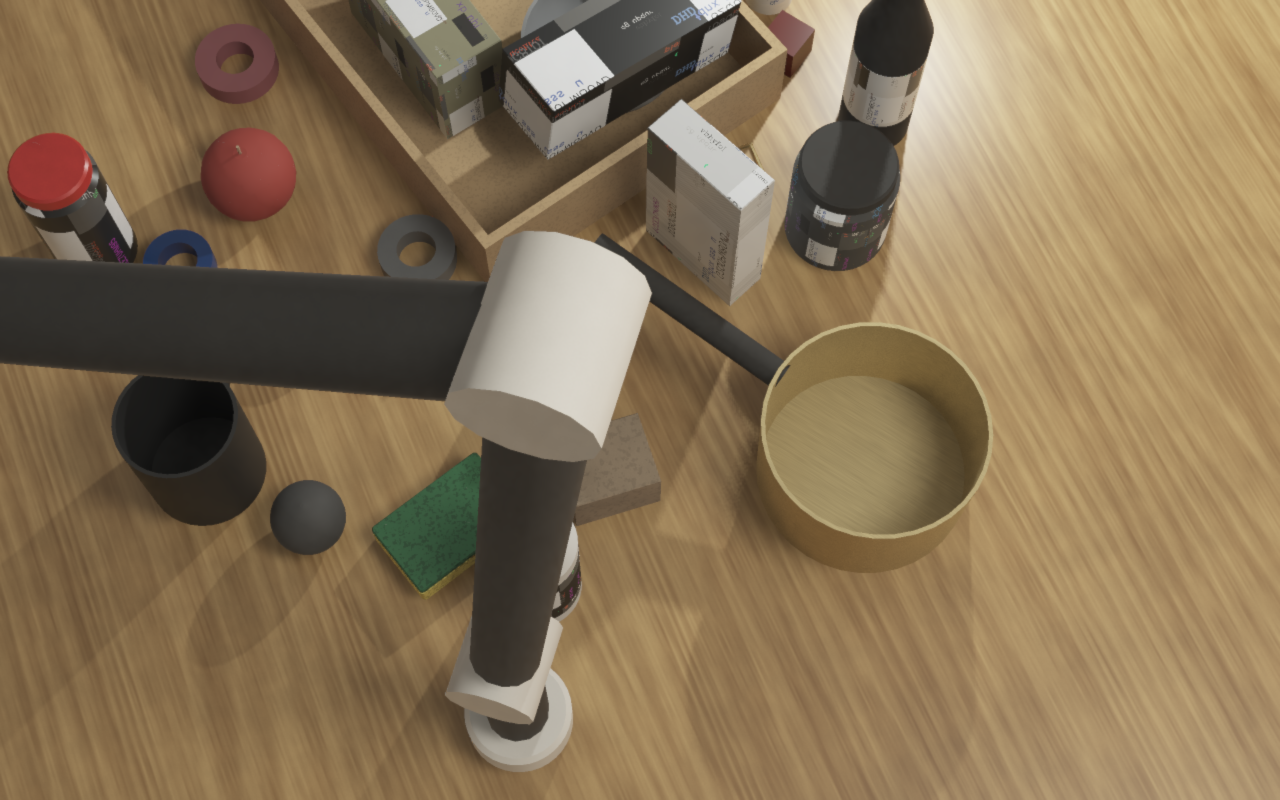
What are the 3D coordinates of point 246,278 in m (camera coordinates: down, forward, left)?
(-0.047, 0.709, 0.154)

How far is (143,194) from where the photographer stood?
1.51 metres

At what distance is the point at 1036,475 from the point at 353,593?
0.54 metres

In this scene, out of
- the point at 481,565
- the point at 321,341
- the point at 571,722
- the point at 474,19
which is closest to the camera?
the point at 321,341

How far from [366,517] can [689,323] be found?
293 mm

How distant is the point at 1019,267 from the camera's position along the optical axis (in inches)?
58.48

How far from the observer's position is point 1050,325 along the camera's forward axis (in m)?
1.47

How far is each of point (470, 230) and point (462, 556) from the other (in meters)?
0.25

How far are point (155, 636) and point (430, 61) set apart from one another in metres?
0.49

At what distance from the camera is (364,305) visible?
678 millimetres

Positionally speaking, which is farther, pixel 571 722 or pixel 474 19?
pixel 474 19

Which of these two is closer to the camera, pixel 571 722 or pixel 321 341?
pixel 321 341

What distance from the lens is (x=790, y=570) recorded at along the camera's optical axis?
1389mm

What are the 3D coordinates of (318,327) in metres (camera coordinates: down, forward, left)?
(-0.027, 0.683, 0.121)

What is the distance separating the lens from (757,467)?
4.603ft

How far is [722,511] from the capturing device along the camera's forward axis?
1406 millimetres

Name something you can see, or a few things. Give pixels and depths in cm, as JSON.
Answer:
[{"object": "sponge", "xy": [435, 529], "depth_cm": 137.3}]

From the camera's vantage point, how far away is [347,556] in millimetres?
1392
